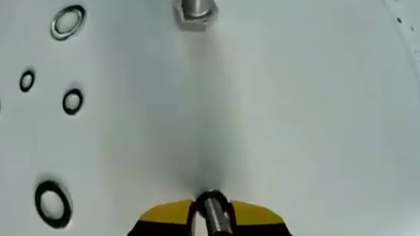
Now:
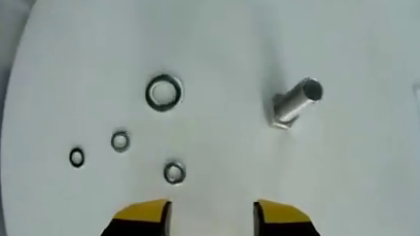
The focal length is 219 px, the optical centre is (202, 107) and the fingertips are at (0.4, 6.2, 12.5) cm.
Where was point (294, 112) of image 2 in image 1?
out of view
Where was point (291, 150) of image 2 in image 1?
[218, 55]
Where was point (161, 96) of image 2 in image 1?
[66, 28]
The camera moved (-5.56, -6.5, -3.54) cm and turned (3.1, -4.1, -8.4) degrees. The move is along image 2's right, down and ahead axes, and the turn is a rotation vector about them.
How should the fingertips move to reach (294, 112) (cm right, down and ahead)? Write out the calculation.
In image 1: out of view, so can't triangulate
Depth by eye ≈ 15.8 cm
Right of the camera ≈ 7.1 cm
Down from the camera ≈ 0.4 cm
From the fingertips = (right, down, depth) − fingertips = (7.1, 0.4, 15.8) − (0.4, 6.2, 12.5) = (6.7, -5.8, 3.3) cm
Would the fingertips close on that exact spot? no
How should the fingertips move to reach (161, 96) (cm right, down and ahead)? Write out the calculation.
In image 1: (66, 28)
Lens distortion: too large to triangulate
Depth by eye ≈ 19.4 cm
Right of the camera = (x − centre x) × depth / focal length = (161 − 202) × 19.4 / 219 = -3.6 cm
Down from the camera = (y − centre y) × depth / focal length = (96 − 107) × 19.4 / 219 = -1.0 cm
From the fingertips = (right, down, depth) − fingertips = (-3.6, -1.0, 19.4) − (0.4, 6.2, 12.5) = (-4.0, -7.2, 6.9) cm
Would the fingertips close on that exact spot? no
